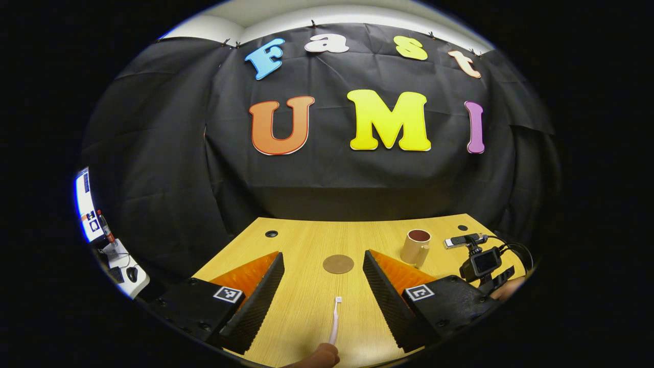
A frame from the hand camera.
- From this vantage point, how far off is point (x=294, y=151)?
- Around 64.5 centimeters.
- the depth at point (x=205, y=134)?
- Around 59.5 centimeters.
- Is point (x=350, y=228) nearer the camera than point (x=433, y=271), or is it the reverse?
- Point (x=433, y=271).
- I'd like the distance from the camera to point (x=290, y=307).
- Around 26.3 centimeters.
- Give me the direct distance from point (x=290, y=307) to point (x=205, y=134).
- Around 85.0 centimeters.
